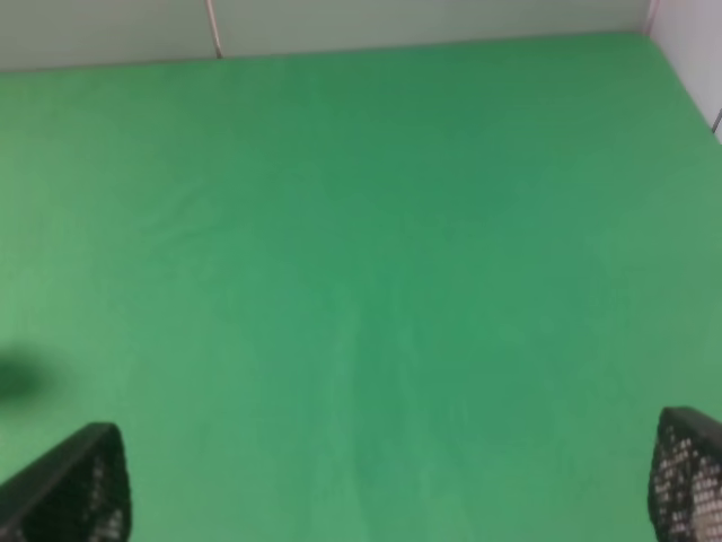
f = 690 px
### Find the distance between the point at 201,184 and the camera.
0.534 metres

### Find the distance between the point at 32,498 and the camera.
0.084 metres

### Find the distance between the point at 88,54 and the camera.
0.609 metres

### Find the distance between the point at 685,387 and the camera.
0.416 metres

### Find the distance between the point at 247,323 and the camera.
0.450 metres

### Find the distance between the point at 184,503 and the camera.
0.373 metres

